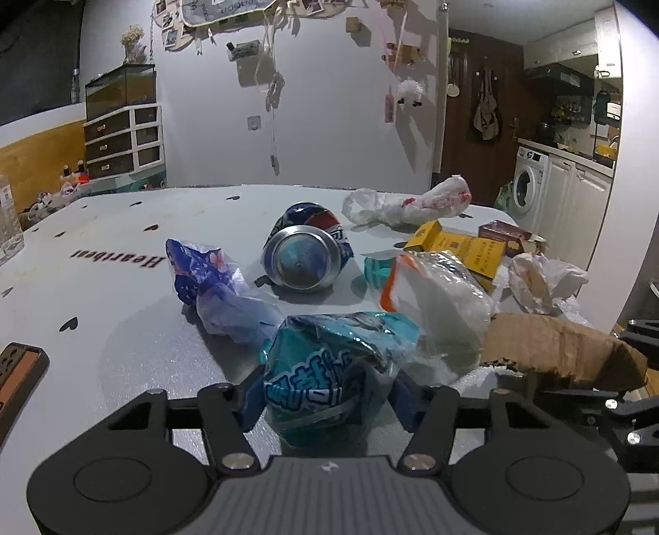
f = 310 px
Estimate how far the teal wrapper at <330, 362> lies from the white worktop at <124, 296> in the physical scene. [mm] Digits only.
267

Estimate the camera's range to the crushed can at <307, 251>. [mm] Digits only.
256

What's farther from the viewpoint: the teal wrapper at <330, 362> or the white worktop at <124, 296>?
white worktop

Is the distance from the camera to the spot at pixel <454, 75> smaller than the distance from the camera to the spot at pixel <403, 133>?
no

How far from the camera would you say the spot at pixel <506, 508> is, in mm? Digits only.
41

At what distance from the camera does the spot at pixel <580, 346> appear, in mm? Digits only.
136

